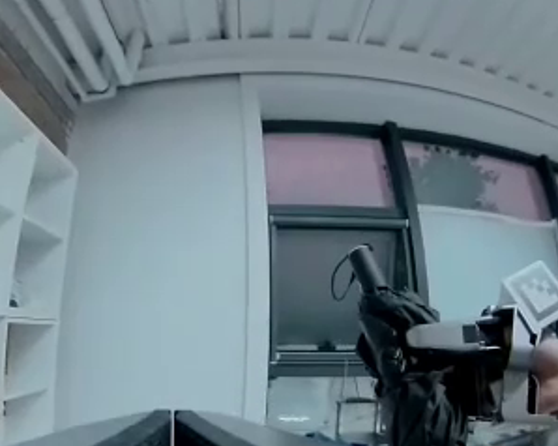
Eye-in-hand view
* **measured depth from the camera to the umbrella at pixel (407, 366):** 30.5 centimetres
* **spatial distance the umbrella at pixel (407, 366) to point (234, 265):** 105.1 centimetres
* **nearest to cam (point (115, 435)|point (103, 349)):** point (115, 435)
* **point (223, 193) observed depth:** 141.4 centimetres
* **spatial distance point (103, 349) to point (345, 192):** 169.2 centimetres
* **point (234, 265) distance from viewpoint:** 129.7 centimetres
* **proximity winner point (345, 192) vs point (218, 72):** point (218, 72)
